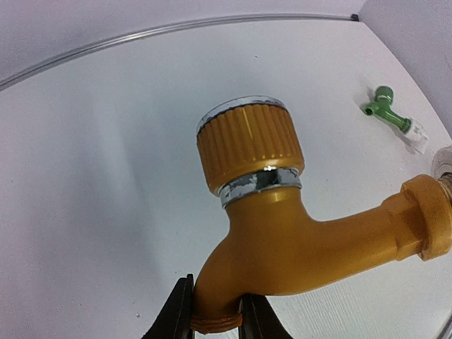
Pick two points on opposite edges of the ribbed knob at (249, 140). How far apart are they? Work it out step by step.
Actual size ≈ 3.5 cm
Endpoints: (200, 154), (293, 129)
Size in the image = √((293 - 200)² + (154 - 129)²) = 96 px
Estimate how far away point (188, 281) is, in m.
0.084
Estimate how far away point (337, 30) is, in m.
0.479
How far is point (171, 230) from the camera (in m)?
0.242
